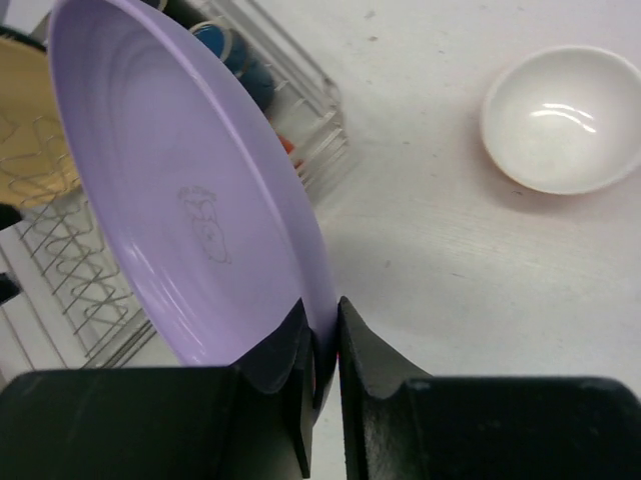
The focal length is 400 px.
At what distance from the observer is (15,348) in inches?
19.19

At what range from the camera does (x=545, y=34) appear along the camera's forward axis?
1.155 feet

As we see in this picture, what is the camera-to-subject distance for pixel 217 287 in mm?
206

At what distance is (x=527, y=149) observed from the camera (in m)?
0.334

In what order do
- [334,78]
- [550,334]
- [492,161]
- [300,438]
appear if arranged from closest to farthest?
[300,438] < [550,334] < [492,161] < [334,78]

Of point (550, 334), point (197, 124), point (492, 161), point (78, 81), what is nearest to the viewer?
point (197, 124)

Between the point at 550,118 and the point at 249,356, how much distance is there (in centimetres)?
34.0

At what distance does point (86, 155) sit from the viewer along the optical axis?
0.676ft

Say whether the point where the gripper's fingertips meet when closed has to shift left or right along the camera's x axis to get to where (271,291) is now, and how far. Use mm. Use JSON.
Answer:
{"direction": "left", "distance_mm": 23}

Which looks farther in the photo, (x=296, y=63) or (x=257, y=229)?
(x=296, y=63)

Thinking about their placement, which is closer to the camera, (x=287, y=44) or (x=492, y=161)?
(x=492, y=161)

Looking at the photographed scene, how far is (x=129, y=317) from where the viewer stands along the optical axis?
44.5 cm

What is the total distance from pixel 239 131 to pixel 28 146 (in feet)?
1.489

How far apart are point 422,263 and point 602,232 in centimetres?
14.8

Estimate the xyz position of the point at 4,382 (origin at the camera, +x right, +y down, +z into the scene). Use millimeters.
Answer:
(-403, 170, 484)

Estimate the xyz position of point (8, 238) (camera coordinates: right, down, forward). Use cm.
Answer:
(-42.3, -1.0, 51.4)

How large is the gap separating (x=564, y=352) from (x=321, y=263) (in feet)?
0.971

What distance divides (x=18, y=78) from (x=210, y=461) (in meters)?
0.477

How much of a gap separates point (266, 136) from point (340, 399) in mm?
315

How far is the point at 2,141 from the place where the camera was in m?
0.410

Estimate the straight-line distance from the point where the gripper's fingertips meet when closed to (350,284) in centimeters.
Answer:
23.0

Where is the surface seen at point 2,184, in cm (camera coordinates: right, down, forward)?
(-36.4, -6.9, 43.4)

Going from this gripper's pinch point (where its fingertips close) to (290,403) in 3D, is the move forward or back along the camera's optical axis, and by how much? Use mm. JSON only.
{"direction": "back", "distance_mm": 86}

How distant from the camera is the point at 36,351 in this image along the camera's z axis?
0.478m

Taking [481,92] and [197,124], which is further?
[481,92]

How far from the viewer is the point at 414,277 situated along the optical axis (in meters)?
0.361

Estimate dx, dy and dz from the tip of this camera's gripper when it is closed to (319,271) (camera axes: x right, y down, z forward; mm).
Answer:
(-1, -11, -37)
